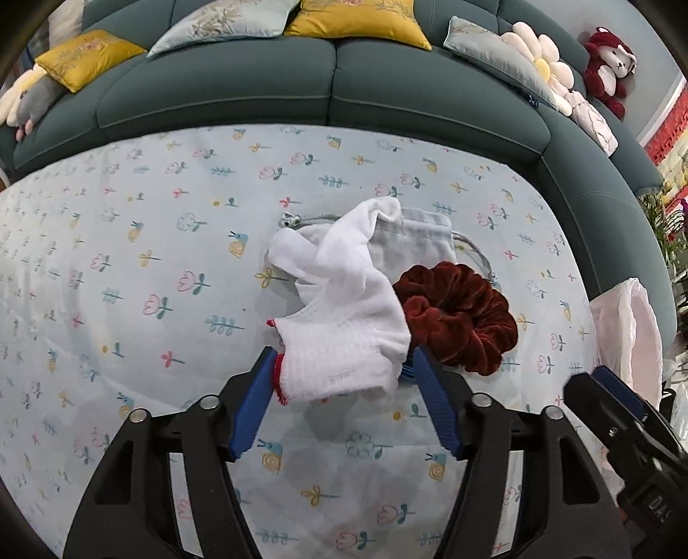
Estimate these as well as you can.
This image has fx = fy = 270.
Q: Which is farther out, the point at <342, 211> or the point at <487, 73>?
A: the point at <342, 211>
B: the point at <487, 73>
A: B
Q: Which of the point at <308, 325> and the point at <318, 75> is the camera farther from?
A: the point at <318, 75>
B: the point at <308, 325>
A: A
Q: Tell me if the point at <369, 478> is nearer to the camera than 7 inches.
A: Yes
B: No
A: A
